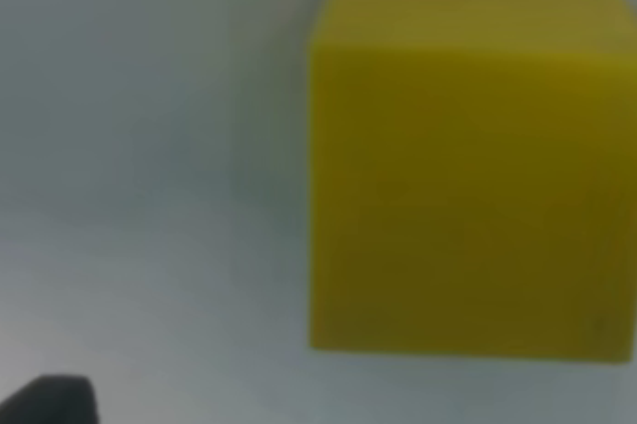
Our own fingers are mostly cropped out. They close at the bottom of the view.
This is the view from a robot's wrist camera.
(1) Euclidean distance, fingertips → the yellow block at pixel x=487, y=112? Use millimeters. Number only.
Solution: 34
